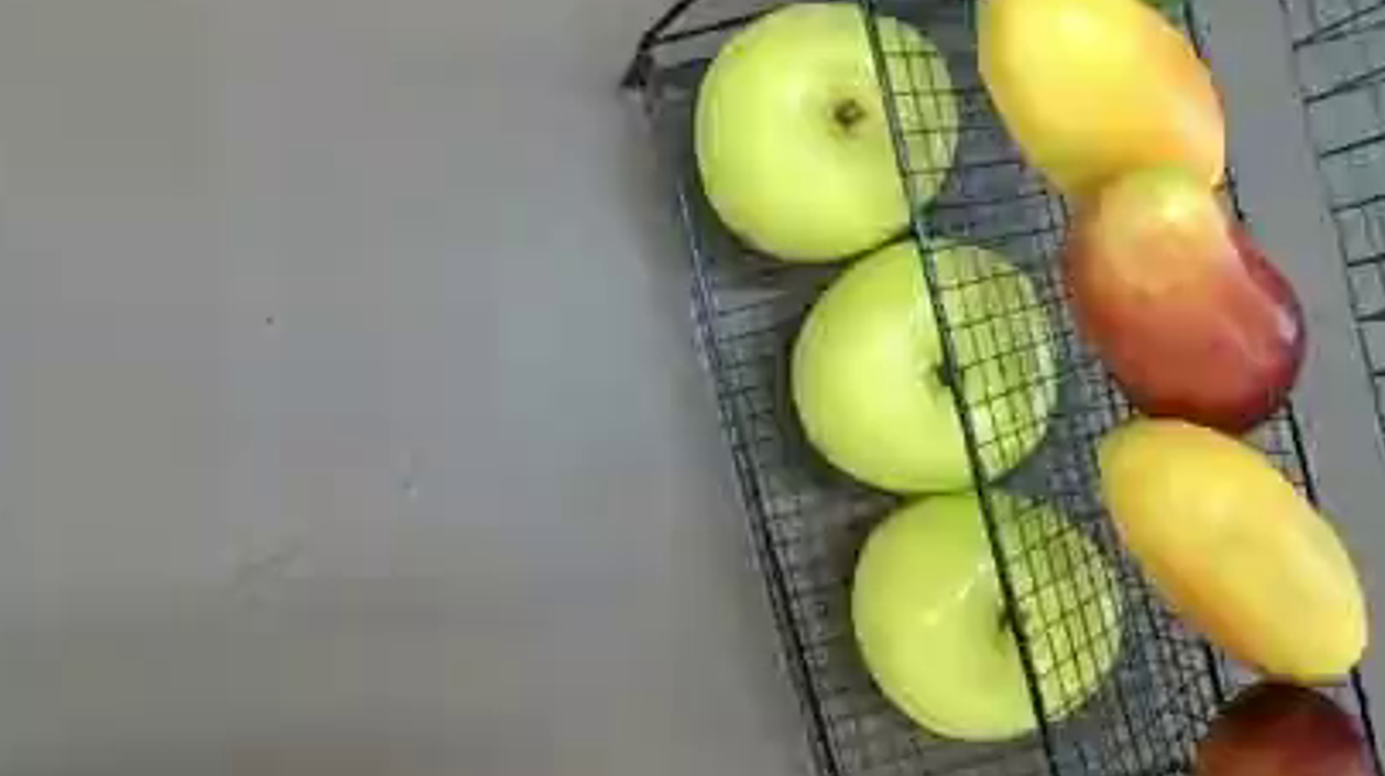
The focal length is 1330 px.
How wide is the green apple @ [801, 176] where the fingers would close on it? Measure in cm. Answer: 11 cm
